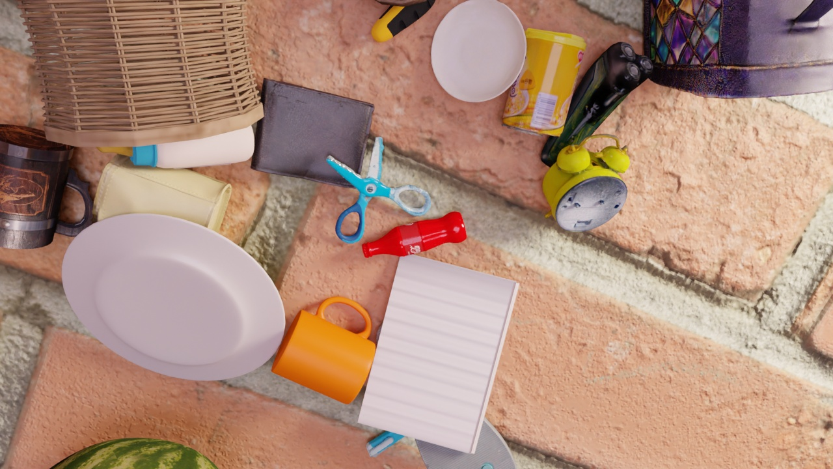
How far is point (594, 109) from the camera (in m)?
0.62
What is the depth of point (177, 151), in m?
0.58
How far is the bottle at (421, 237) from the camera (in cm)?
68.5
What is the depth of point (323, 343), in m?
0.66
